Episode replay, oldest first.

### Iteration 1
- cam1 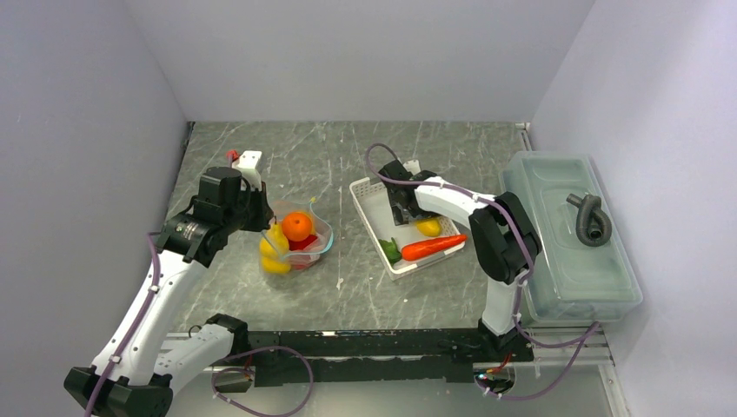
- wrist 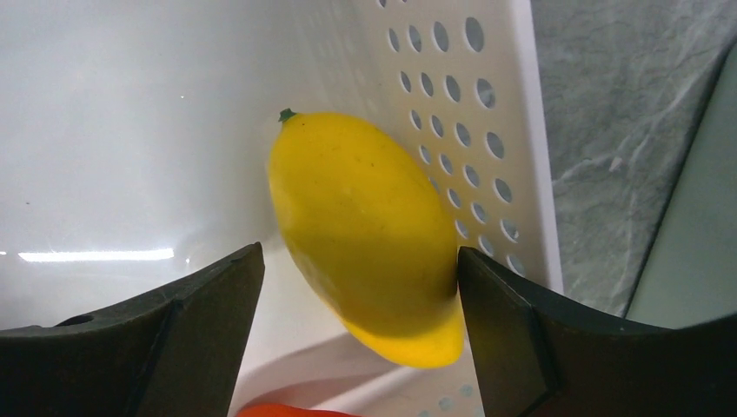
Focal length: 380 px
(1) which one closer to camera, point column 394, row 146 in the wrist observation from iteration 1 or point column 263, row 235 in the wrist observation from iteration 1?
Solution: point column 394, row 146 in the wrist observation from iteration 1

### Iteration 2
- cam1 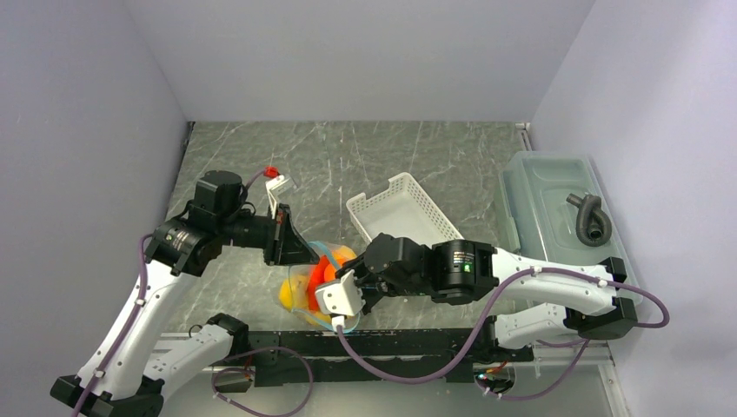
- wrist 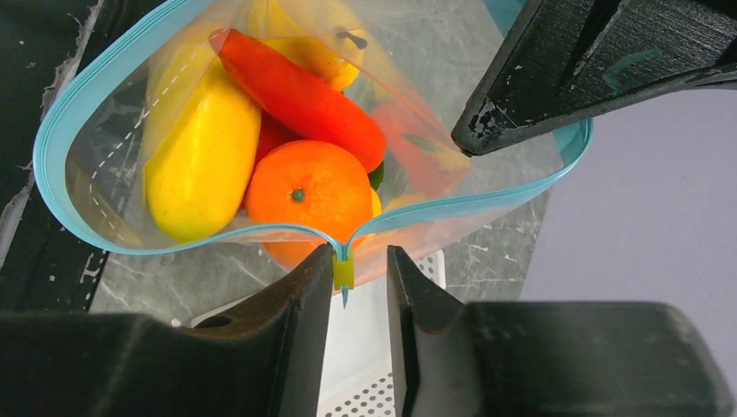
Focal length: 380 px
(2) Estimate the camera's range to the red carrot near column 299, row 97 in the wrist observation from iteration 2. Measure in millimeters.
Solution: 197
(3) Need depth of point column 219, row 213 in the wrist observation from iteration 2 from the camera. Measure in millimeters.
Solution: 198
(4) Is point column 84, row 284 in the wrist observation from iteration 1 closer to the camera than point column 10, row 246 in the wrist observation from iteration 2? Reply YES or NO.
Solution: YES
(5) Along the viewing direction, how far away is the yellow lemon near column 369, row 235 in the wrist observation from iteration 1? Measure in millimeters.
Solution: 116
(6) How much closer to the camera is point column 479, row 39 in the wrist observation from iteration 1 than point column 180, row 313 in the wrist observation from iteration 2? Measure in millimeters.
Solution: 280
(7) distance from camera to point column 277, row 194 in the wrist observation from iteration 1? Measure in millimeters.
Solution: 126
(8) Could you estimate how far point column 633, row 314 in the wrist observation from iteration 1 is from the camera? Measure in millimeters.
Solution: 279
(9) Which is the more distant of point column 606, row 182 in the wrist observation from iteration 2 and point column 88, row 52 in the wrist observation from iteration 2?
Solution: point column 606, row 182 in the wrist observation from iteration 2
